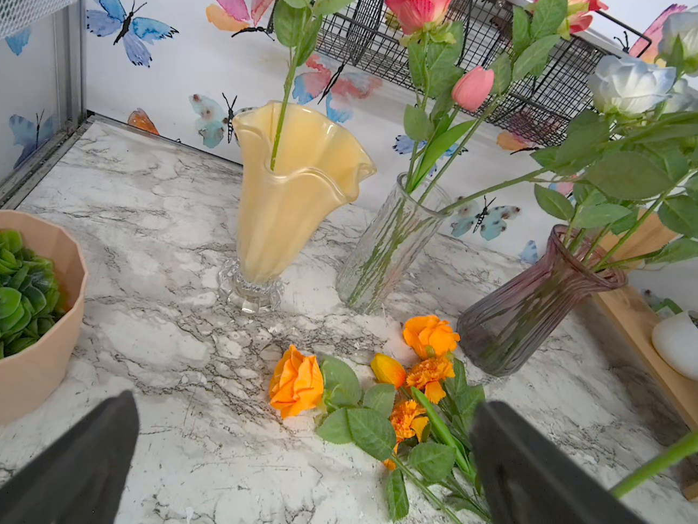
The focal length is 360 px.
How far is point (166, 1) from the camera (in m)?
0.540
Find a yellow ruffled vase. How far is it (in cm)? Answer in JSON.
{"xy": [289, 199], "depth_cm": 33.2}
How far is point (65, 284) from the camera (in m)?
0.325
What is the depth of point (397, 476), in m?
0.371
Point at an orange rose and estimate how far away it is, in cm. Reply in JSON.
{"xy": [296, 387], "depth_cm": 37.3}
